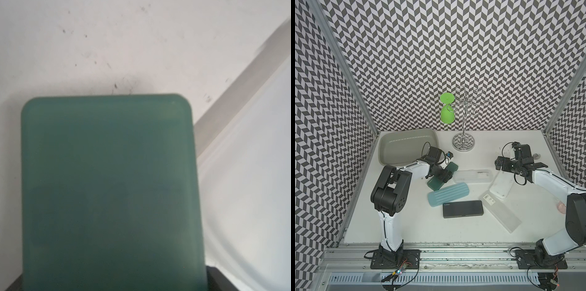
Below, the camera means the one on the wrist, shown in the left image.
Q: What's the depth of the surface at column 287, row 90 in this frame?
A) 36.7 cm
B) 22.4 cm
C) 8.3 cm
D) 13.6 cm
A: D
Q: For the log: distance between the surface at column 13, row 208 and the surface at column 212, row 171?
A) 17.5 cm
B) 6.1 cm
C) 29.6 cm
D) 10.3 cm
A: D
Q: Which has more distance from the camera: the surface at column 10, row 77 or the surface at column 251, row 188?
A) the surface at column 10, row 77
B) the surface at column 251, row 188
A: B
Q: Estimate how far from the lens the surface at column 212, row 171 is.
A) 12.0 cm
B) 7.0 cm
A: A
